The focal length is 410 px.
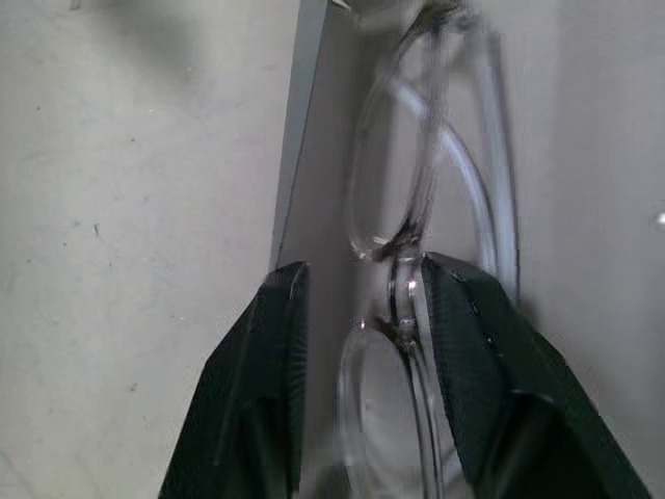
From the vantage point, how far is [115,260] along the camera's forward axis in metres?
0.140

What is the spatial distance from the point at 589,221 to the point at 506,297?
0.033m

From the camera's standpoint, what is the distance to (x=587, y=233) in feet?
0.293

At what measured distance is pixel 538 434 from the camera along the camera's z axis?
0.061m

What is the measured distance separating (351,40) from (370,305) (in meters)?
0.076

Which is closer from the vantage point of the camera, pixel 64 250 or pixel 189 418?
pixel 189 418

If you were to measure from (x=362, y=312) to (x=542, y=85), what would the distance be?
0.072 metres

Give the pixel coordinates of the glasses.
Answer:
[417, 239]

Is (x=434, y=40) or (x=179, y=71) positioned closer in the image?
(x=434, y=40)

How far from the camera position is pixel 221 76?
132 millimetres

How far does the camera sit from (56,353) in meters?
0.145

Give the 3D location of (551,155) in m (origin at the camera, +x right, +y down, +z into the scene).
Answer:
(0.052, -0.022, 0.095)

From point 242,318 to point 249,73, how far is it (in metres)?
0.087

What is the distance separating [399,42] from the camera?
0.367ft

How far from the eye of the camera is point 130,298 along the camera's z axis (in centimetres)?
13.7

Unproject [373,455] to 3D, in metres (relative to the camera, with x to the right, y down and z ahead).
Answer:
(0.013, 0.057, 0.112)

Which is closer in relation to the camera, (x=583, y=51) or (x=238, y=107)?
(x=583, y=51)

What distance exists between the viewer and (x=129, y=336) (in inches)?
5.37
